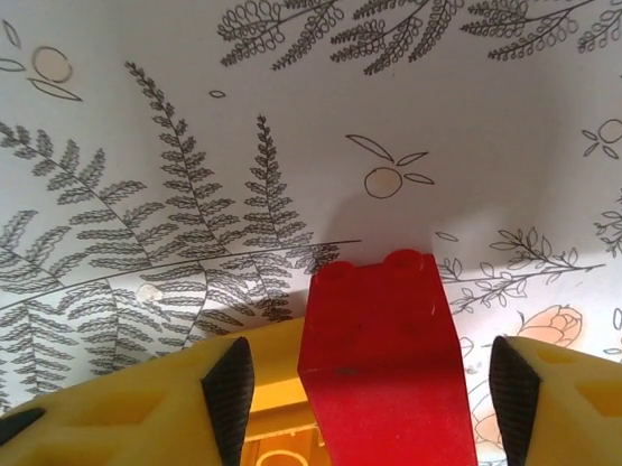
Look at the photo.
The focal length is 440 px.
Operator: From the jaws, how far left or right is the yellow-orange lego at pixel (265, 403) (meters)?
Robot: About 0.025 m left.
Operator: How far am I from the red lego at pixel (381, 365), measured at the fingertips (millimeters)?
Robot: 12 mm.
